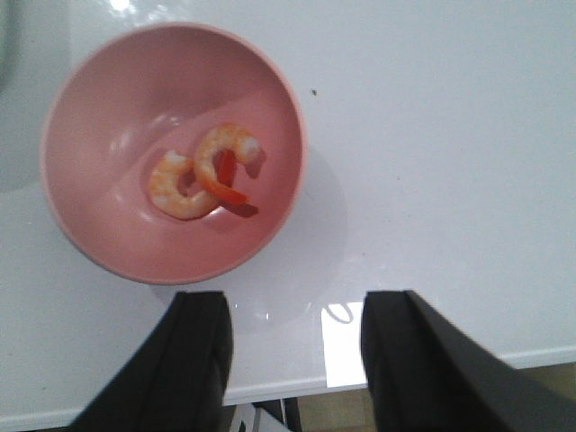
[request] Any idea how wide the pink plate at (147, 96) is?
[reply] 13.5 cm
